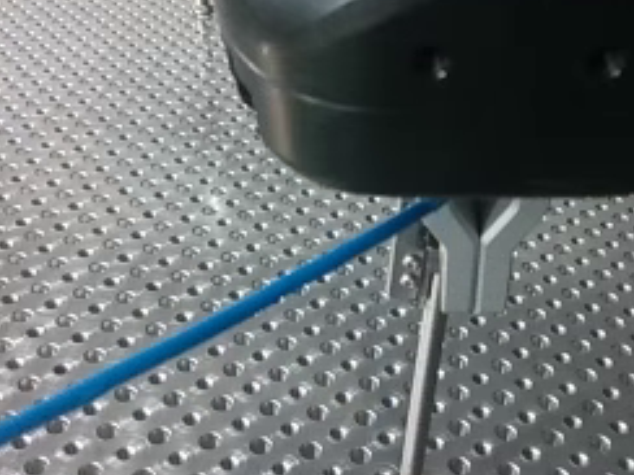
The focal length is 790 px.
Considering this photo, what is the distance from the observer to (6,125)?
20.55 inches

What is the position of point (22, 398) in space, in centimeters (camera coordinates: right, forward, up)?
(-11.8, 33.7, -6.6)

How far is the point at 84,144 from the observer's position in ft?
1.666

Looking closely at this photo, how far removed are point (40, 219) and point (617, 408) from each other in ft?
1.013

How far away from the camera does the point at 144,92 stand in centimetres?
57.0

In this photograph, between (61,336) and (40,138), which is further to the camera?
(40,138)

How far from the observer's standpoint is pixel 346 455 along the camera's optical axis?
31.4 cm

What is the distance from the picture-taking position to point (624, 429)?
329mm

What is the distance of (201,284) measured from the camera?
399mm

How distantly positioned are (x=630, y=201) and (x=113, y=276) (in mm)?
306

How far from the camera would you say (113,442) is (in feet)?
1.046

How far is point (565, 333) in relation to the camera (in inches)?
14.80

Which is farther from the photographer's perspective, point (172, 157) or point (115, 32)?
point (115, 32)

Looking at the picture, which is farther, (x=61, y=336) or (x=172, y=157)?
(x=172, y=157)

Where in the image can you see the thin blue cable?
(177, 346)

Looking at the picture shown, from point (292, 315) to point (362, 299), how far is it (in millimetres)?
36

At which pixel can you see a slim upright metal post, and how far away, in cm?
(419, 419), 26.3 cm

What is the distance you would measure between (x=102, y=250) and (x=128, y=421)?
0.118 metres

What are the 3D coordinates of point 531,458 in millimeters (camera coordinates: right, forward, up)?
(88, 317, -92)
